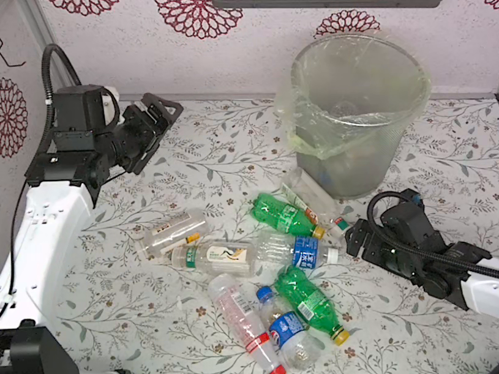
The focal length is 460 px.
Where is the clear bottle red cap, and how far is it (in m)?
(237, 303), 0.827 m
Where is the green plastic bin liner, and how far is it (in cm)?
(341, 95), 99.1 cm
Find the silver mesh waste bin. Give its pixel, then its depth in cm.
(355, 103), 101.4 cm
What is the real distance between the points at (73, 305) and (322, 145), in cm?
57.1
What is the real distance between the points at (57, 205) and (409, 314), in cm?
67.0
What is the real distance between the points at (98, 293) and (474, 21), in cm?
104.8
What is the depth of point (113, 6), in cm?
106.6
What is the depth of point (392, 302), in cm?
88.6
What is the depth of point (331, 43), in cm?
95.9
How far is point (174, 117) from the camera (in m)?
0.719
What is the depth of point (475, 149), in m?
1.130
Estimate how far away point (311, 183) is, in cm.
100.4
